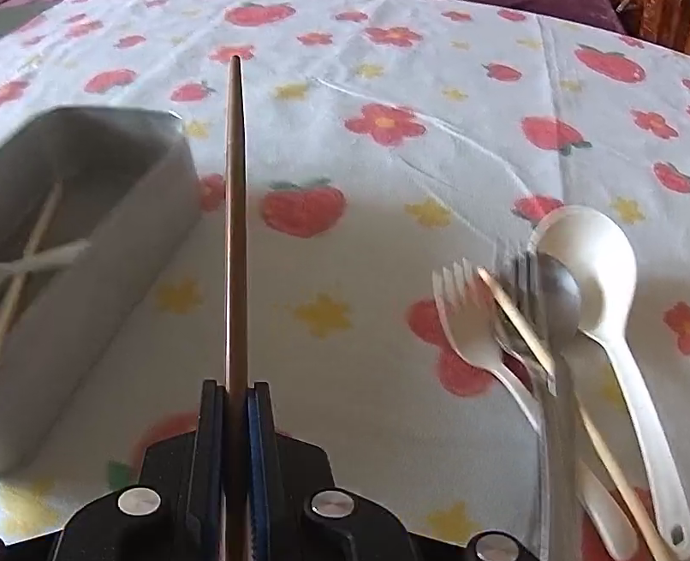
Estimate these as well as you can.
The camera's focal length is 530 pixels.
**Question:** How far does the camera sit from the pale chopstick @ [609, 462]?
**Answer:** 18.5 cm

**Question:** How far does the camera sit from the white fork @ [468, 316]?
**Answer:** 23.6 cm

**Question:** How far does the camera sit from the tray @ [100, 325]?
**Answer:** 22.1 cm

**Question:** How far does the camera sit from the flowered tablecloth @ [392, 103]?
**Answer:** 38.3 cm

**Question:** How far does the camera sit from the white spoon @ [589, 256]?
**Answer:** 24.8 cm

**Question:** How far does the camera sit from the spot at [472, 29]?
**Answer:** 49.7 cm

